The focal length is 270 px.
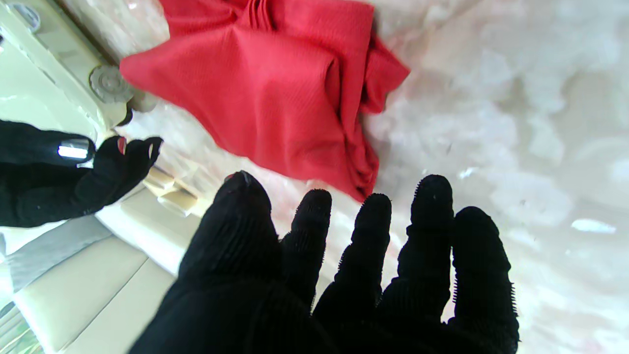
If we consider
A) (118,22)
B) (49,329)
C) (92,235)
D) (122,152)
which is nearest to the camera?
(122,152)

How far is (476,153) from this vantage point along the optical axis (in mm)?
157

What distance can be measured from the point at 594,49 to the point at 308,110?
5.49 inches

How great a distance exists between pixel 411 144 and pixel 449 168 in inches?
1.12

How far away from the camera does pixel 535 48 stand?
111 mm

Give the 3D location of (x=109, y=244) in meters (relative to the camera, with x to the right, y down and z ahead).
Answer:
(-0.491, 0.149, 0.628)

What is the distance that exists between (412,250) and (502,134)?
0.281 ft

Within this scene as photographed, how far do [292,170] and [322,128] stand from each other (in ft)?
0.198

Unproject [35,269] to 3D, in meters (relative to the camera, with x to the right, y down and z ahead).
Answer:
(-0.621, 0.193, 0.579)

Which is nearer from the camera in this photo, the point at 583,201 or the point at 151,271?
the point at 583,201

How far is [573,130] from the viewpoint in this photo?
0.121 meters

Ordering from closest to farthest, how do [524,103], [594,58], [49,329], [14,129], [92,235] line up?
[594,58] < [524,103] < [14,129] < [49,329] < [92,235]

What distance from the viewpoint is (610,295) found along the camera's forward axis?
0.541 ft

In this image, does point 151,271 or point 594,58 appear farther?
point 151,271

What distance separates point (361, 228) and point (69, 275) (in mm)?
725

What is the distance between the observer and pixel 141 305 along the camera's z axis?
523 millimetres

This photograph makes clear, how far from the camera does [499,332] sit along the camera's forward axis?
3.51 inches

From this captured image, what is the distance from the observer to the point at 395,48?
0.145 meters

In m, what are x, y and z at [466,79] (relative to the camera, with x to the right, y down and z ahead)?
(0.074, -0.051, 0.134)

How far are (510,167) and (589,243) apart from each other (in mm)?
64

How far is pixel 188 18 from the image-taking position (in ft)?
0.737

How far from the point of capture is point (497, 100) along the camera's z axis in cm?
13.2

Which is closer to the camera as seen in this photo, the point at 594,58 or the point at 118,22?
the point at 594,58
